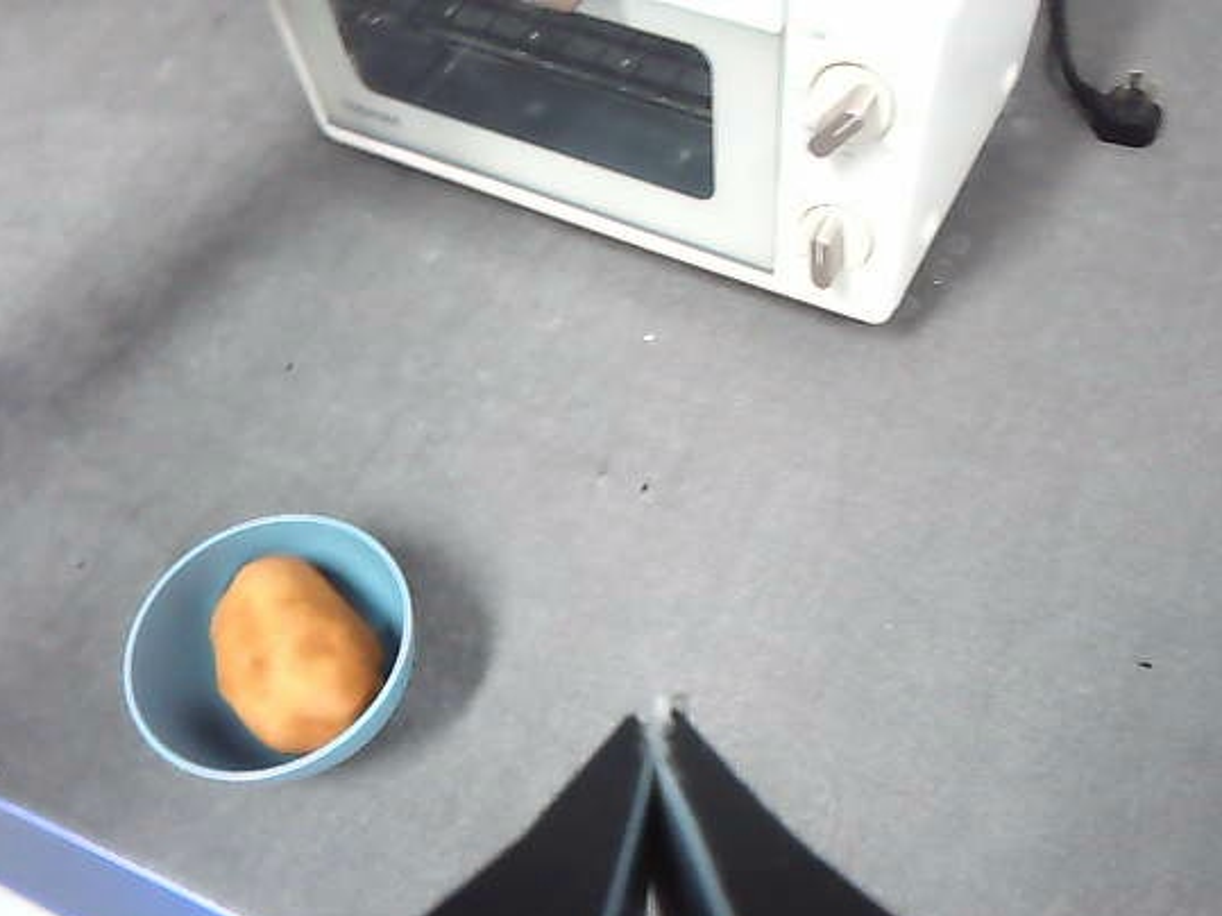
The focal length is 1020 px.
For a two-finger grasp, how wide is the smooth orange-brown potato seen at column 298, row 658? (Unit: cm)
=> 8.2
